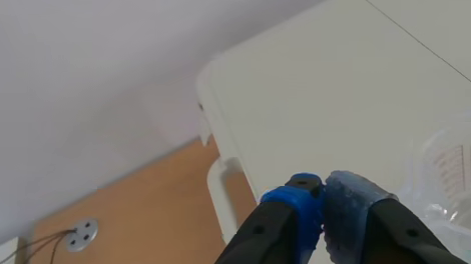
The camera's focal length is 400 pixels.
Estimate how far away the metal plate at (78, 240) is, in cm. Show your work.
Real size ≈ 7.4 cm
Opposite edges: (67, 249), (96, 220)
Apparent size = √((96 - 67)² + (249 - 220)²) = 41 px
Distance from the camera = focal length × real size / apparent size = 400 × 7.4 / 41 = 72.2 cm
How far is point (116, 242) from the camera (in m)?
0.718
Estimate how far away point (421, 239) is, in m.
0.076
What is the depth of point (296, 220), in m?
0.092
